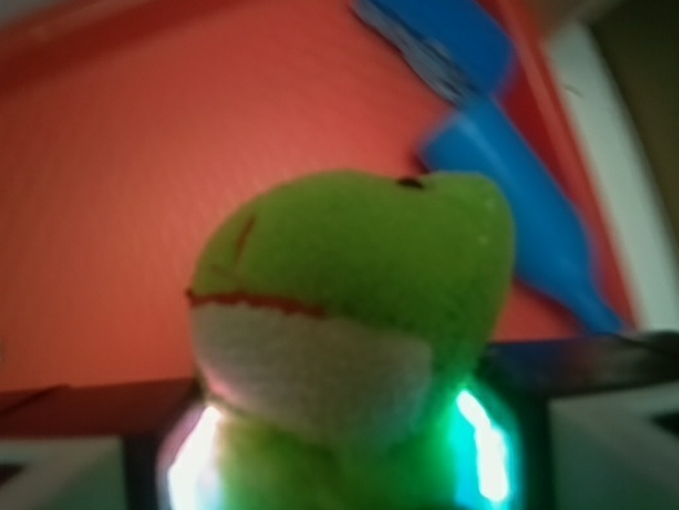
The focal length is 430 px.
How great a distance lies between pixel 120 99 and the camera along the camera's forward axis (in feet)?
0.536

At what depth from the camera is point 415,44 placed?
0.162 metres

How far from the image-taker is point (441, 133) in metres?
0.153

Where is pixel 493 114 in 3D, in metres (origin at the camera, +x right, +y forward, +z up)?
(0.054, 0.149, 0.049)

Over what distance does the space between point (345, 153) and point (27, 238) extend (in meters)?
0.130

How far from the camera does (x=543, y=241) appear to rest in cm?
15.6

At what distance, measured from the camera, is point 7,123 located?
15.8 centimetres

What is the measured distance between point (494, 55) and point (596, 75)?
7.7cm

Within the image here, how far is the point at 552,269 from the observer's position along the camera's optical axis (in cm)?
15.9

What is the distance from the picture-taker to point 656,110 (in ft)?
0.596

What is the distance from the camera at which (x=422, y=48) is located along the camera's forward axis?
0.161 metres

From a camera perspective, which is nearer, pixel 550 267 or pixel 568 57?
pixel 550 267

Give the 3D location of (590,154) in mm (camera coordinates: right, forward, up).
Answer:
(119, 198, 48)

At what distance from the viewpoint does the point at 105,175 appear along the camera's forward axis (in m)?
0.163

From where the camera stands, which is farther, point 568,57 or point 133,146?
point 568,57

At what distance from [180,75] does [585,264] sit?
6.83 inches

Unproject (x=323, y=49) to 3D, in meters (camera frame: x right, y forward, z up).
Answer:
(-0.006, 0.172, 0.083)

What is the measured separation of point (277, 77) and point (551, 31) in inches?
4.34

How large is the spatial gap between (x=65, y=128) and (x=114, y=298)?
69mm

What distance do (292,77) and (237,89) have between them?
0.90 inches
